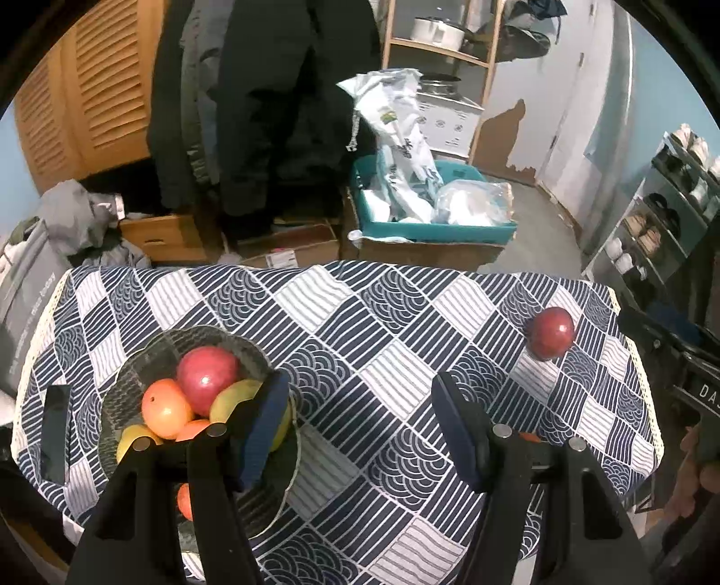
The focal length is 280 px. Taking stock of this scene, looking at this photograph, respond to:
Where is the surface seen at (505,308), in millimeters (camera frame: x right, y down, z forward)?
(224, 8, 377)

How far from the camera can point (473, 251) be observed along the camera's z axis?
0.577 metres

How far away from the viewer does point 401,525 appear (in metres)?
0.194

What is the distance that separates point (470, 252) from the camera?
57.8cm

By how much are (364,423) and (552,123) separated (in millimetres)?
1993

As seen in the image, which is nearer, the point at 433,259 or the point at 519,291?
the point at 519,291

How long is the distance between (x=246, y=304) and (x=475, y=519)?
14.50 inches

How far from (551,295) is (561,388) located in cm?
16.3

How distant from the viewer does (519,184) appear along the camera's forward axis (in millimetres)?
1540

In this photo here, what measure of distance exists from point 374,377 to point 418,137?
56.0 centimetres

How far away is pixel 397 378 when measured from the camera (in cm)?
29.8

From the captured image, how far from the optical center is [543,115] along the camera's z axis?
3.684 ft

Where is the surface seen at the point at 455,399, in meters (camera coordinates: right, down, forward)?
(0.035, 0.035, 0.091)

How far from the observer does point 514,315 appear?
0.375m

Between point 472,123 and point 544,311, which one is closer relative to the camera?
point 544,311

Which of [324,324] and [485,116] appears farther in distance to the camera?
[485,116]

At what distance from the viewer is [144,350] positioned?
0.885ft

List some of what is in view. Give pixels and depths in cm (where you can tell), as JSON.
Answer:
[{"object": "green-yellow fruit", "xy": [233, 401]}, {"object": "red fruit", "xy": [206, 378], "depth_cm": 22.2}, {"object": "glass bowl", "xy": [134, 383]}]
